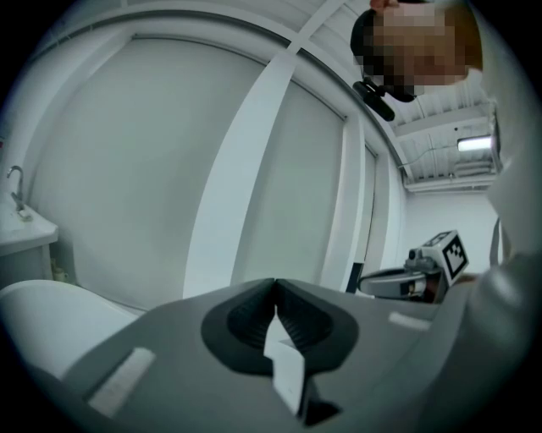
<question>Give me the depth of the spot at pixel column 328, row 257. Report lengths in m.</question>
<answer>1.057 m.</answer>
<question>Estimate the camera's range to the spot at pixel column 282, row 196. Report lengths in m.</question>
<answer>0.862 m.</answer>
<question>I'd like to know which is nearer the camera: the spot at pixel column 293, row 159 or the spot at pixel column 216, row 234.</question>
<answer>The spot at pixel column 216, row 234.</answer>
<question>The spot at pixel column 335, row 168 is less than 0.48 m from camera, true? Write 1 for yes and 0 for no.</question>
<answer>0</answer>
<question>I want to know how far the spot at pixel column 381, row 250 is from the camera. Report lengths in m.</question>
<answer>1.336 m.</answer>
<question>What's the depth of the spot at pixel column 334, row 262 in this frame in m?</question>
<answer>0.991 m.</answer>
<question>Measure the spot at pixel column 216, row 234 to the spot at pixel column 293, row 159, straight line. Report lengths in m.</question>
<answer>0.747 m.</answer>
